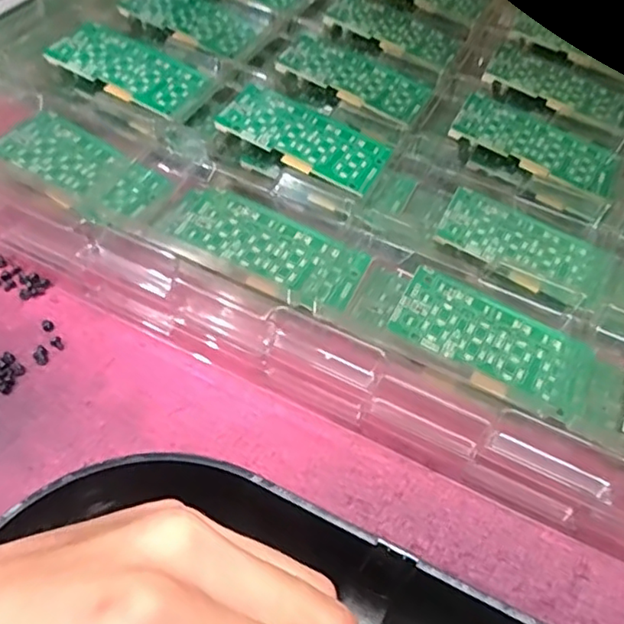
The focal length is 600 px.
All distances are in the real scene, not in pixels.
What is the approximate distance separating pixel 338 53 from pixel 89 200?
0.616 feet

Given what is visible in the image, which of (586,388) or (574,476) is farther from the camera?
(586,388)

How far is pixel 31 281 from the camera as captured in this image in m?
0.309

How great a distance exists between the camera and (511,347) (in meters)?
0.284

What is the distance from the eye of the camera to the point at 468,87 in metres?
0.375

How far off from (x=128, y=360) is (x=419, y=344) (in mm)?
138

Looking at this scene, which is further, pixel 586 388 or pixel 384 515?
pixel 586 388

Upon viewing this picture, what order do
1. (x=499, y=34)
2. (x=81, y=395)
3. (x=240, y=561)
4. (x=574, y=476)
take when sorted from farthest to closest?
(x=499, y=34)
(x=81, y=395)
(x=574, y=476)
(x=240, y=561)

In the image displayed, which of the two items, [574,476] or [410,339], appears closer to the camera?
[574,476]

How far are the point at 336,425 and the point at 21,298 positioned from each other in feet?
0.562

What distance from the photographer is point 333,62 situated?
1.247 feet

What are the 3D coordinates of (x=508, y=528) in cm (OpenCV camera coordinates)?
(8.3, 9.2, 25.5)

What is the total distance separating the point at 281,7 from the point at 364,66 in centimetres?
9.3

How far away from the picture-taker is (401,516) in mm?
254

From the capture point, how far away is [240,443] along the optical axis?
0.879 ft

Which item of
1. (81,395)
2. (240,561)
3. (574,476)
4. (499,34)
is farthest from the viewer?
(499,34)

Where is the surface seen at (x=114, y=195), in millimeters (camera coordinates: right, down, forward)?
(-105, -62, 318)

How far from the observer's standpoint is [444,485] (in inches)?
10.36

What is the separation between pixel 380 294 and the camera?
0.307 meters

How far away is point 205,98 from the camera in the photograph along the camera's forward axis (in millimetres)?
361

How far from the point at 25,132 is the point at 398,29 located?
0.253 meters

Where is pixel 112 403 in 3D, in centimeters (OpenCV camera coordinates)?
(-9.1, 4.2, 27.5)

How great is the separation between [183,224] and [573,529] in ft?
0.751
